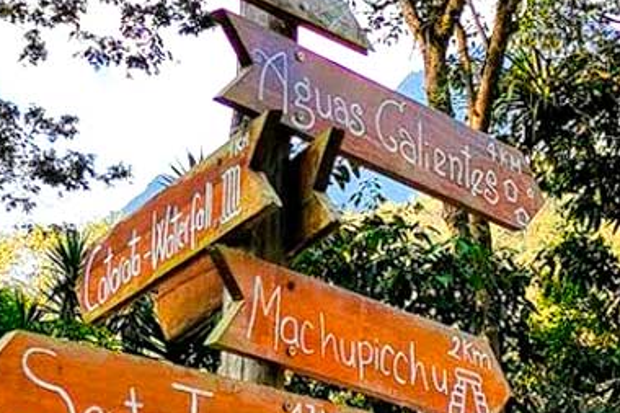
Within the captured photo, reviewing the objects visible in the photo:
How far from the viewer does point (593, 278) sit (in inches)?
247

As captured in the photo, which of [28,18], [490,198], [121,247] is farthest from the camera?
[28,18]

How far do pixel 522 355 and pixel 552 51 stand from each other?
1.80m

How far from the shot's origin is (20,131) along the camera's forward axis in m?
9.01

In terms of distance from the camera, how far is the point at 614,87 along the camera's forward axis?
241 inches

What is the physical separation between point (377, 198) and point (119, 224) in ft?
13.0

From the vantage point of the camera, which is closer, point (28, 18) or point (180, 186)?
point (180, 186)

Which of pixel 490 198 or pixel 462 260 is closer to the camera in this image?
pixel 490 198

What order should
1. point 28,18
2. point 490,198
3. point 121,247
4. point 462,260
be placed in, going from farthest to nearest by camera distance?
point 28,18 > point 462,260 > point 490,198 > point 121,247

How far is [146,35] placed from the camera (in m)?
8.41

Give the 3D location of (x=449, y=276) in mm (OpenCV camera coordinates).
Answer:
(695, 354, 5378)

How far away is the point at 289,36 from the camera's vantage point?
7.74 ft

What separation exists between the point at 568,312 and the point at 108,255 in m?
4.92

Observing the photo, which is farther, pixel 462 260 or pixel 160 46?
pixel 160 46

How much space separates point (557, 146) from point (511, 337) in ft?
3.64

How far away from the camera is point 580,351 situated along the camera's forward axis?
6201mm

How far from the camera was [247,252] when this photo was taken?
2.04 metres

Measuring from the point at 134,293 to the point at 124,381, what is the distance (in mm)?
360

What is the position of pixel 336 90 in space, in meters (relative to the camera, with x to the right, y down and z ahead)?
(0.05, -0.24, 2.26)

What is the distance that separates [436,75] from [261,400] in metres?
4.79

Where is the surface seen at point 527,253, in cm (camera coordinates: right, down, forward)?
(148, 33, 738)

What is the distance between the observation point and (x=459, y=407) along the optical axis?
2.21 m

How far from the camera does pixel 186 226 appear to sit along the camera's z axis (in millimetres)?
2021
